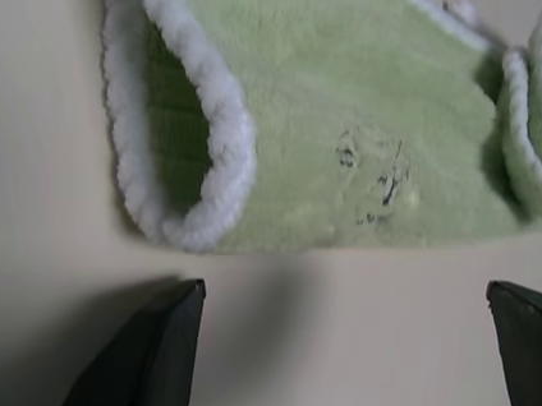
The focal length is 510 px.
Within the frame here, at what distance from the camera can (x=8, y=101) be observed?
0.11 m

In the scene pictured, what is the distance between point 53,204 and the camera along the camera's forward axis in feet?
0.37

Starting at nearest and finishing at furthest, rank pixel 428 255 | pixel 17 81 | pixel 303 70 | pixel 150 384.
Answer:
pixel 150 384 < pixel 17 81 < pixel 303 70 < pixel 428 255

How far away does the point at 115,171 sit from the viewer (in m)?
0.13

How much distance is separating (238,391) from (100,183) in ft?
0.22

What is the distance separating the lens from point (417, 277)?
0.22m

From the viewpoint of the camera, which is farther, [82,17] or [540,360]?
[82,17]

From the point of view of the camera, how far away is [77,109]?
0.402 feet

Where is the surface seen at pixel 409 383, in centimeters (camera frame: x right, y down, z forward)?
(5.6, 7.3, 19.5)

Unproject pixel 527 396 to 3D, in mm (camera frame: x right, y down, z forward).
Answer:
(52, 39, 96)

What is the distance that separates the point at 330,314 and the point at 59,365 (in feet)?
0.30

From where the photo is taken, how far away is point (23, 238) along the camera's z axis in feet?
0.35

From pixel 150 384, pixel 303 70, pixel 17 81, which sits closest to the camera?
pixel 150 384

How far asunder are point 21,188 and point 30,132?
13 millimetres

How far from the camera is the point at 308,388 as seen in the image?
15.5cm

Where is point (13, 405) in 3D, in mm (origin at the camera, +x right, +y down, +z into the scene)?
(-51, 40, 99)

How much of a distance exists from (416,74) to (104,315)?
15.8 centimetres

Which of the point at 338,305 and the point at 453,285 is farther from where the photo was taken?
the point at 453,285

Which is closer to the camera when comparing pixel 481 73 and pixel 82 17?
pixel 82 17

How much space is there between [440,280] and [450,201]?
40mm

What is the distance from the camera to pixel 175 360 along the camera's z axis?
98 millimetres

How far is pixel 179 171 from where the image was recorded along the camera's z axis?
5.15 inches

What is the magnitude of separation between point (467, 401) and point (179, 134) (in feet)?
0.61
